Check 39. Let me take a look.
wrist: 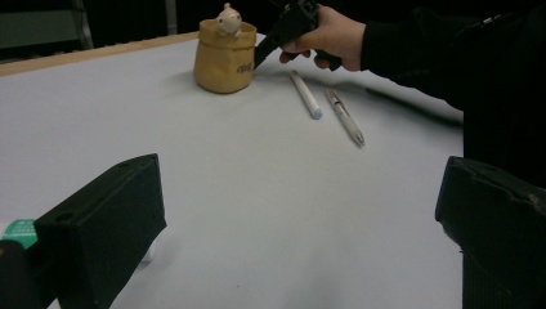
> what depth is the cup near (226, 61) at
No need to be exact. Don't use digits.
fourteen inches
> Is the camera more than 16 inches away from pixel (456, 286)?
no
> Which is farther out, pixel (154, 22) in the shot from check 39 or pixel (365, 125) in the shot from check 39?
pixel (154, 22) in the shot from check 39
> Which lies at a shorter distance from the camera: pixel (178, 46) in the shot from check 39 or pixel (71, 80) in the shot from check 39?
pixel (71, 80) in the shot from check 39
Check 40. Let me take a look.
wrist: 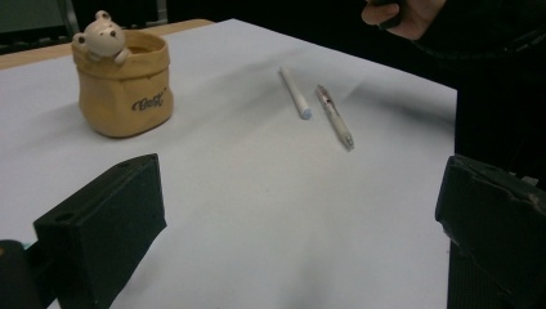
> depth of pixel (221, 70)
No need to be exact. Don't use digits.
seventeen inches
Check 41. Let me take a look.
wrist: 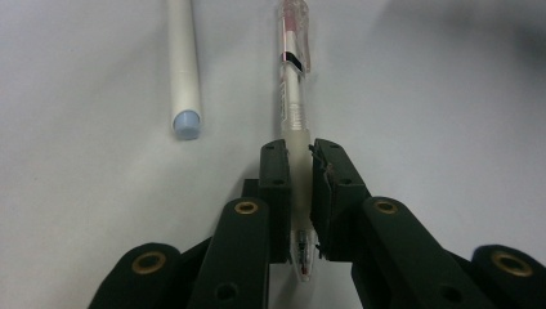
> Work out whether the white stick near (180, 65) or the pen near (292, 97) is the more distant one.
the white stick
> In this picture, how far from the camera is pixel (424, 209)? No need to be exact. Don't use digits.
four inches
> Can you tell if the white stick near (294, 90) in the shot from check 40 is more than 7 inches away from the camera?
yes
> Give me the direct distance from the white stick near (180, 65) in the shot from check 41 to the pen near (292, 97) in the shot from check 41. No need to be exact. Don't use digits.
two inches
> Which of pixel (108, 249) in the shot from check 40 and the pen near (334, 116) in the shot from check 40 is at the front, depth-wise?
pixel (108, 249) in the shot from check 40
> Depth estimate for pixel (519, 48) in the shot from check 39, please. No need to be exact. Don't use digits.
twelve inches
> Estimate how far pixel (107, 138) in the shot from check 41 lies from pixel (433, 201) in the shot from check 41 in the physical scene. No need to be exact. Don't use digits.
six inches
